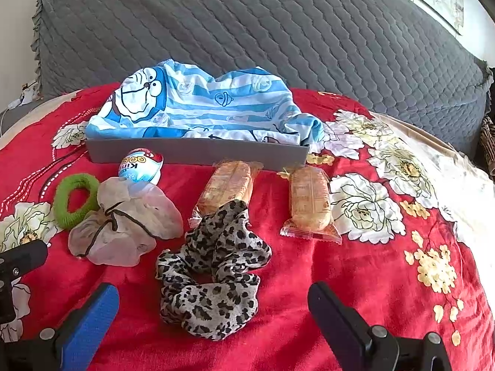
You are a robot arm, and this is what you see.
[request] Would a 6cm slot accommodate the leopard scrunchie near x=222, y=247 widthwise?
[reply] Nope
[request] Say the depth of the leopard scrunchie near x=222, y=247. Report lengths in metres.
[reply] Maybe 0.148m.
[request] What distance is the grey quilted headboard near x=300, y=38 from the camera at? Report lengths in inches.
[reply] 19.4in or so.
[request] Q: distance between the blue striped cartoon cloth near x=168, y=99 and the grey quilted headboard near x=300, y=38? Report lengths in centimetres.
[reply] Just about 47.5cm.
